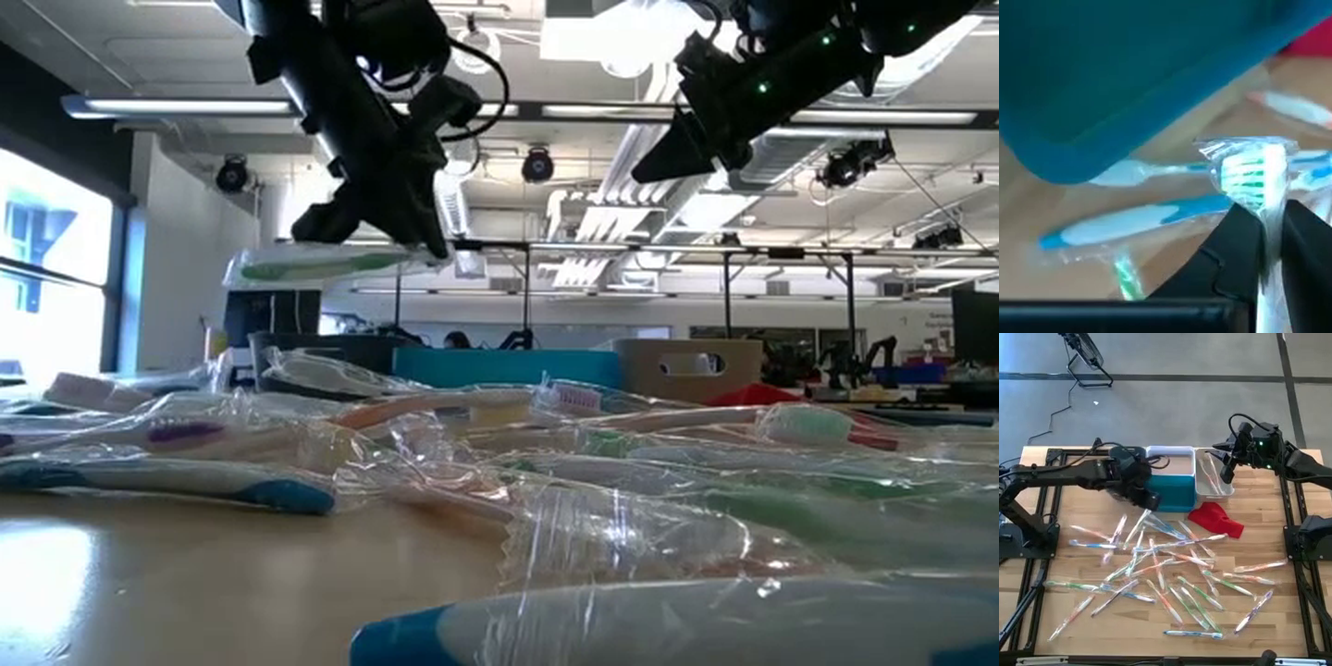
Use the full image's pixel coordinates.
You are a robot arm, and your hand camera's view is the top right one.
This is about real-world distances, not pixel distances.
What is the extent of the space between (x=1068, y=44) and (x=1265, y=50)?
0.333 feet

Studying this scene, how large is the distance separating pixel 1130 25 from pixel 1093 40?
0.022 meters

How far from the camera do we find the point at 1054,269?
22.3 cm

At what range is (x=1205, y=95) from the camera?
0.176 m

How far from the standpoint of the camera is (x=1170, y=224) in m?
0.235

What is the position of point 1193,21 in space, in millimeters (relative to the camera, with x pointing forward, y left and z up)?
(236, -17, 85)

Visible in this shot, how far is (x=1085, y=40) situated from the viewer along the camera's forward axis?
0.219 meters

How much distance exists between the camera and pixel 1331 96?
0.275 meters

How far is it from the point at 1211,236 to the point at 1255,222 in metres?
0.012

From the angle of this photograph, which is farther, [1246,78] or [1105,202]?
[1246,78]

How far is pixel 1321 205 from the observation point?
0.269 m

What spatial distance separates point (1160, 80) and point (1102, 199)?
0.074m

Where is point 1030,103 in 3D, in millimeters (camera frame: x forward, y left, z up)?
(213, 66, 32)

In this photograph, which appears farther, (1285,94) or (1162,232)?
(1285,94)

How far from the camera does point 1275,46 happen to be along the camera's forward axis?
185 mm

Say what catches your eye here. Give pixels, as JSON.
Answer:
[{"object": "handle", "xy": [1267, 300]}]

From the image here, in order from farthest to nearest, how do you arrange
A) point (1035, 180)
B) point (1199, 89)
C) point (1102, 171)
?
1. point (1035, 180)
2. point (1199, 89)
3. point (1102, 171)

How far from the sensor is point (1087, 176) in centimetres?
16.1
